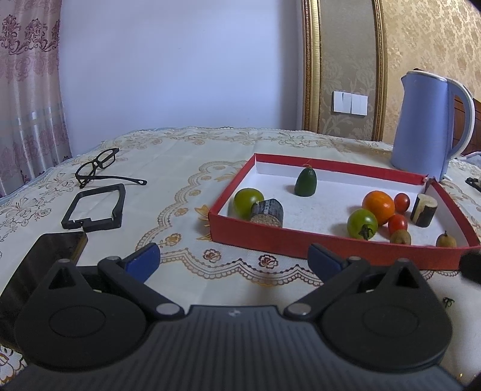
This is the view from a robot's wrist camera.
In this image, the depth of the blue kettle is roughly 33 centimetres.
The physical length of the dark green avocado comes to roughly 4 centimetres.
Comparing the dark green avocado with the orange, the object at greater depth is the dark green avocado.
